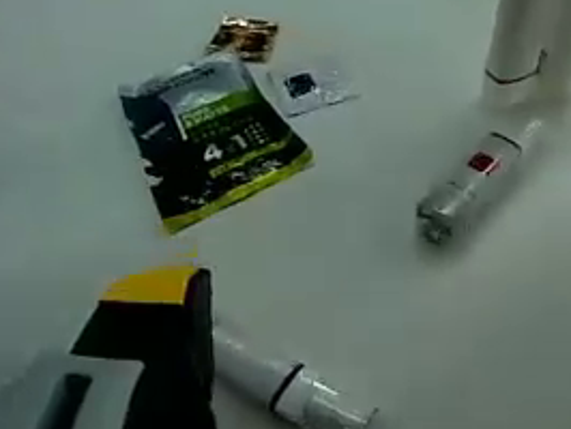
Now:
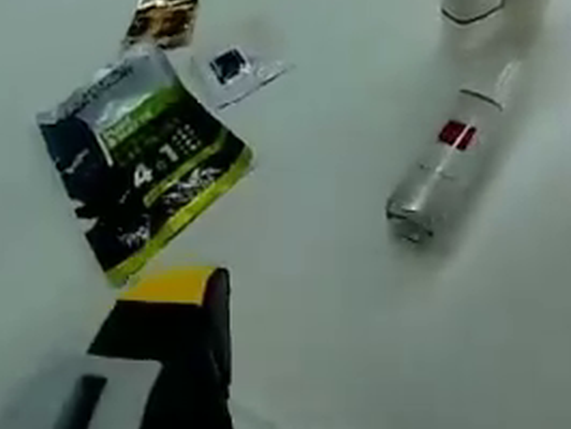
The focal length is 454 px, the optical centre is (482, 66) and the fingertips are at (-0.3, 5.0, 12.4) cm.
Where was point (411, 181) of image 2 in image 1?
[441, 193]
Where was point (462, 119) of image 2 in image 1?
[490, 153]
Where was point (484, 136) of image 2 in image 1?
[505, 169]
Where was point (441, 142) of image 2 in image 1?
[470, 168]
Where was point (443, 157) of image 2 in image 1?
[472, 180]
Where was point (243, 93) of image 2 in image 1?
[311, 108]
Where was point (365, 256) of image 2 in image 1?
[392, 245]
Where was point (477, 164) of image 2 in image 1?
[498, 189]
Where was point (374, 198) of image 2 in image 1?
[407, 202]
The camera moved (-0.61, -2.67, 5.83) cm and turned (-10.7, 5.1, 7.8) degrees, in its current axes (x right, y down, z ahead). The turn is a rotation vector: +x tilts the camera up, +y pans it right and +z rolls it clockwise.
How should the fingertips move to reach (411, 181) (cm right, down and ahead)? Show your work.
Same point in image 1: (441, 193)
Lens distortion: small
Without the rotation = (441, 193) rotated by (10.7, -5.1, -7.8) degrees = (414, 113)
Shift in y = 113 - 181 = -68 px
Pixels from centre = 113 - 66 = 47 px
Depth = (focal length · move down - pixels from centre · move ahead) / shift = (454 · (-2.67) - 47 · 5.83) / (-68) = (-1212.18 - 274.01) / (-68) = -1486.19 / (-68) = 21.9 cm
Right of the camera ≈ -3.5 cm
Down from the camera ≈ 5.7 cm
Offset = (right, down, depth) - fingertips = (-3.5, 5.7, 21.9) - (-0.3, 5.0, 12.4) = (-3.2, 0.7, 9.5) cm
Would closing now pinch that exact spot? no
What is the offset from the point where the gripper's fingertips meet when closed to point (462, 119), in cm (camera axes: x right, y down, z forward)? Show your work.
Same point in image 1: (490, 153)
Lens distortion: small
Without the rotation = (490, 153) rotated by (10.7, -5.1, -7.8) degrees = (456, 68)
Shift in y = 68 - 119 = -51 px
Pixels from centre = 68 - 66 = 2 px
Depth = (focal length · move down - pixels from centre · move ahead) / shift = (454 · (-2.67) - 2 · 5.83) / (-51) = (-1212.18 - 11.66) / (-51) = -1223.84 / (-51) = 24.0 cm
Right of the camera = (x - centre x) · depth / focal length = (462 - 482) · 24.0 / 454 = -1.1 cm
Down from the camera = (y - centre y) · depth / focal length = (119 - 66) · 24.0 / 454 = 2.8 cm
Offset = (right, down, depth) - fingertips = (-1.1, 2.8, 24.0) - (-0.3, 5.0, 12.4) = (-0.8, -2.2, 11.6) cm
Would closing now pinch that exact spot? no
